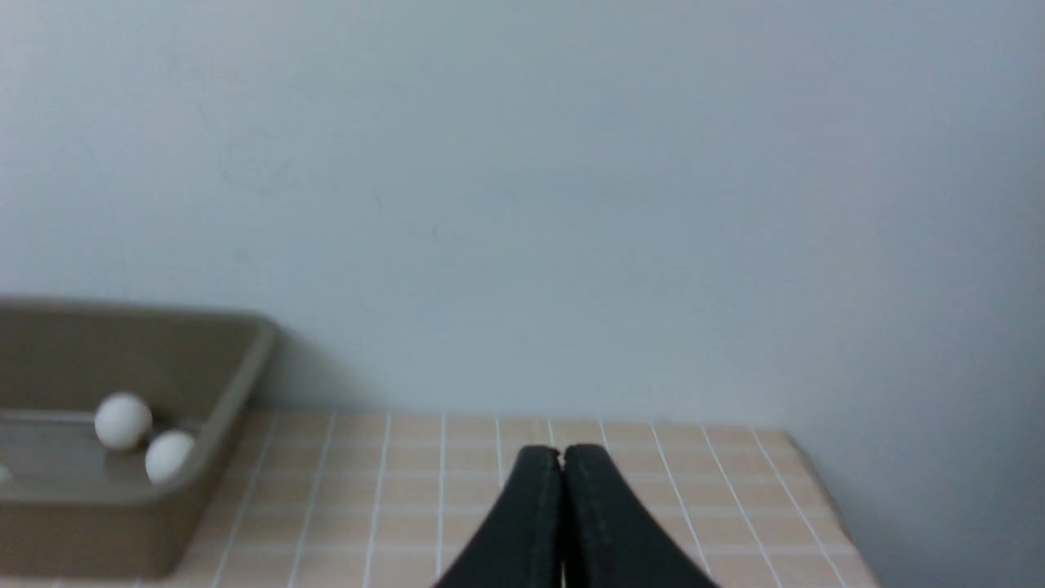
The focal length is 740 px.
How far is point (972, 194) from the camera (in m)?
0.61
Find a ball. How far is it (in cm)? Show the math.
Position in the image: (121, 417)
Edge pixels: (102, 443), (140, 399)
Size in pixels = √((140 − 102)² + (443 − 399)²) = 58 px
Physical size ≈ 4.3 cm
Depth = focal length × physical size / size in pixels = 740 × 4.3 / 58 = 54.9 cm
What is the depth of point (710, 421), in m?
0.69
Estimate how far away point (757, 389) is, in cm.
67.7
